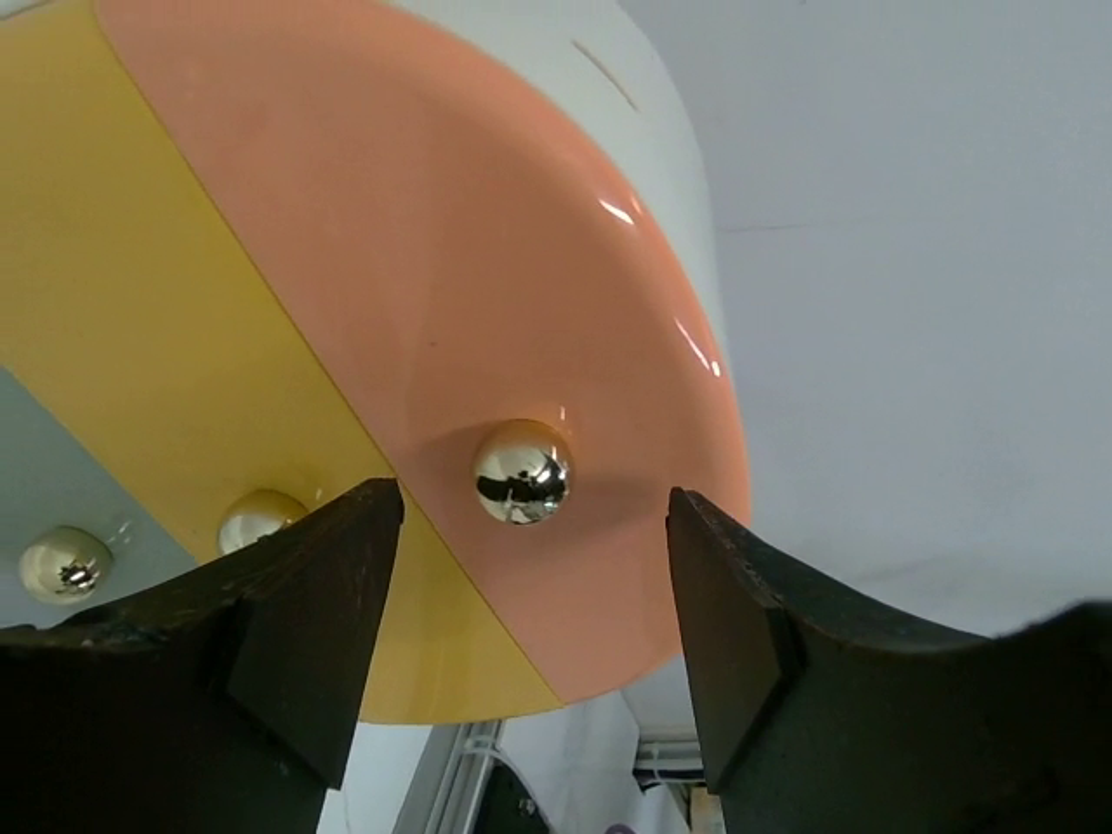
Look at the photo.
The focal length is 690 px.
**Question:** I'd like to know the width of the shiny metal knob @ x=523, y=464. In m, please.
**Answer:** 0.021

